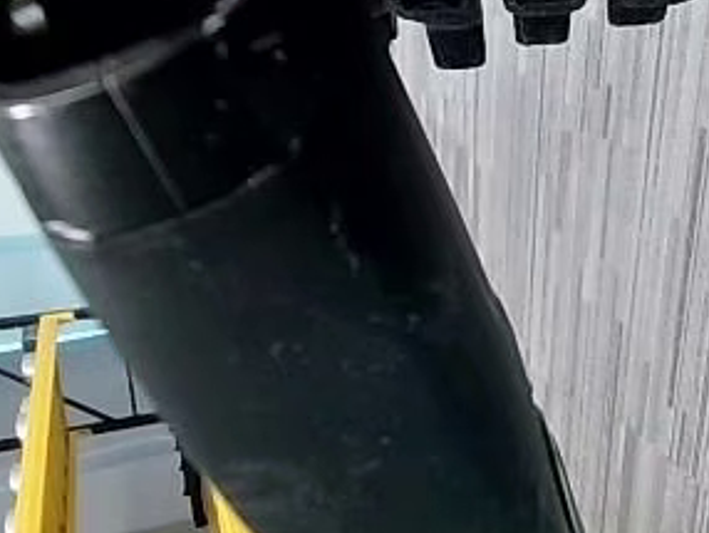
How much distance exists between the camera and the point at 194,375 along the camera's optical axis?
6.9cm

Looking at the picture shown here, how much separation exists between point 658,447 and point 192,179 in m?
1.14

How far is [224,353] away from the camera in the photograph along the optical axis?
0.220 ft

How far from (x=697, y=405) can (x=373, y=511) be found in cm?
101.9

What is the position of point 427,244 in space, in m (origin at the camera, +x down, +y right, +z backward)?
(-0.002, 0.007, -0.069)

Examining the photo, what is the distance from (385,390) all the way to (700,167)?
37.46 inches

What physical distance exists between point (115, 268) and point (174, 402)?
0.049 ft

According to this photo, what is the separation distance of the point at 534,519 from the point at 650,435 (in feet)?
3.63

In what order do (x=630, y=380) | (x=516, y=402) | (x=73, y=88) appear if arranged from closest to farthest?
(x=73, y=88) < (x=516, y=402) < (x=630, y=380)

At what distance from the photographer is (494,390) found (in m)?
0.08

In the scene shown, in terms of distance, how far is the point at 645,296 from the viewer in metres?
1.05

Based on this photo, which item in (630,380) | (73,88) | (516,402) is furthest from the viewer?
(630,380)

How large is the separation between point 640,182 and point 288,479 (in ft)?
3.41

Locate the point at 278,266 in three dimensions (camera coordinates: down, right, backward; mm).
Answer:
(0, -6, -63)

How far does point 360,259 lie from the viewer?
65 millimetres

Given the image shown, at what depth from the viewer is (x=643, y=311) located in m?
1.05

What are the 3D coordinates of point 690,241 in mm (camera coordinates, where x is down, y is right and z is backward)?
(-34, 443, -940)

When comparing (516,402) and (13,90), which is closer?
(13,90)

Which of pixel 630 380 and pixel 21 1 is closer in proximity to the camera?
pixel 21 1

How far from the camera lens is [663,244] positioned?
0.99 m

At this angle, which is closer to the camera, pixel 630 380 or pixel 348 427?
pixel 348 427

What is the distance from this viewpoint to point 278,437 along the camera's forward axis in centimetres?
7.2

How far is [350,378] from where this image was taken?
69 millimetres
